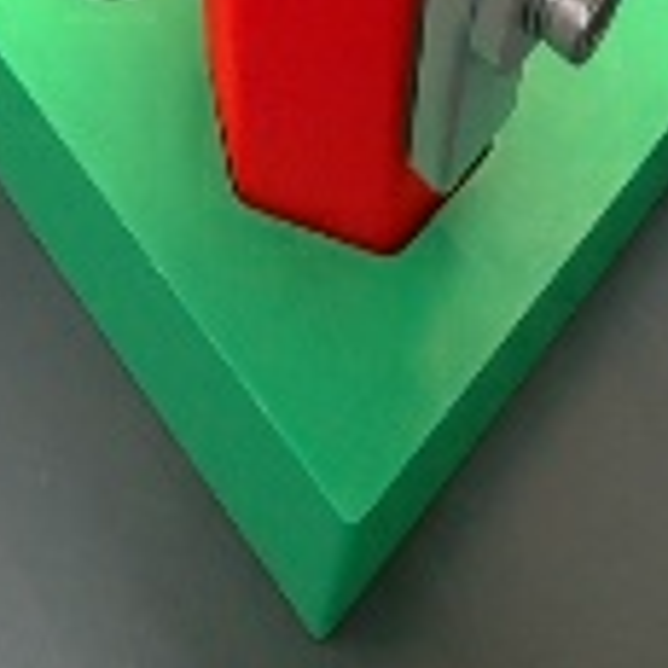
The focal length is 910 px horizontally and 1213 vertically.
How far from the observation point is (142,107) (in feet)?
0.515

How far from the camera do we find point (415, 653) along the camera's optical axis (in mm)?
178

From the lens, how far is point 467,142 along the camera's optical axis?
0.127 meters

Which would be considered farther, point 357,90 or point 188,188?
point 188,188

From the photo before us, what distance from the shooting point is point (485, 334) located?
14.9 centimetres

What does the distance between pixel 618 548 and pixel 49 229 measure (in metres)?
0.126

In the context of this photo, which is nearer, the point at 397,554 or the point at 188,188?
the point at 188,188

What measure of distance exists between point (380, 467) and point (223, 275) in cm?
3.4

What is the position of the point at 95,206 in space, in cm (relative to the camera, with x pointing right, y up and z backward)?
(-4.2, 1.7, -15.6)

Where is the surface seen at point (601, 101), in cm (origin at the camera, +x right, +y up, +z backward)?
(5.0, 3.3, -16.9)

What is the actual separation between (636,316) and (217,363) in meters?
0.109

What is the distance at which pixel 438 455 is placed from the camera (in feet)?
0.534

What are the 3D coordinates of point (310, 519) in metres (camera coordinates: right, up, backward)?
(-0.004, -0.022, -0.146)

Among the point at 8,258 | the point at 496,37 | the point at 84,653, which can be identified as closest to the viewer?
the point at 496,37

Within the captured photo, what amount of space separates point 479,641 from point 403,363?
0.183 feet

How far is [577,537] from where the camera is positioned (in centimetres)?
19.0

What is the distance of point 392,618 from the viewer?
0.589 ft

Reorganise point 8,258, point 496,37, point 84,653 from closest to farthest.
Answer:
1. point 496,37
2. point 84,653
3. point 8,258

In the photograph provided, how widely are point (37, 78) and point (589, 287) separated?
0.119m

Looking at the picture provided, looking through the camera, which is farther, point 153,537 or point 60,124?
point 153,537

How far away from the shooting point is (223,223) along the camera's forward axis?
150 millimetres

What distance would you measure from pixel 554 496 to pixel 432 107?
90 mm

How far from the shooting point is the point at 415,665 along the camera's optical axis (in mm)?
177
